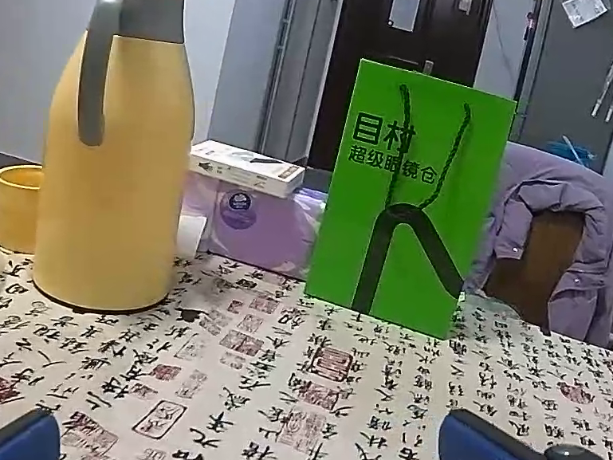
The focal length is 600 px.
Query: Is it accurate to tell a viewer of this photo that the yellow thermos jug sits on the left side of the yellow mug?
Result: no
Query: If you stuck a marker halfway between the yellow mug and the yellow thermos jug, which side of the marker would the yellow mug be on, left or right?
Result: left
